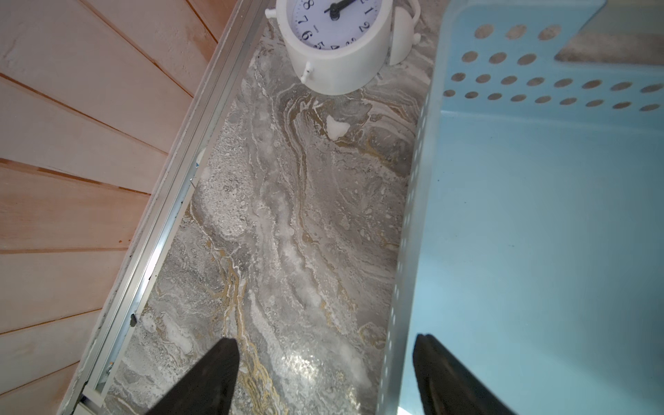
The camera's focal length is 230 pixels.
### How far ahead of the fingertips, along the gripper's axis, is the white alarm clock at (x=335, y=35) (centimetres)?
14.6 centimetres

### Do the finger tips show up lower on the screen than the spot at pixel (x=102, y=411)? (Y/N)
N

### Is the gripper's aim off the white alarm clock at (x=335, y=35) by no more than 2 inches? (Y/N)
N

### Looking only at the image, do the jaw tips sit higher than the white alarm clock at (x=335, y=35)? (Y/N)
N

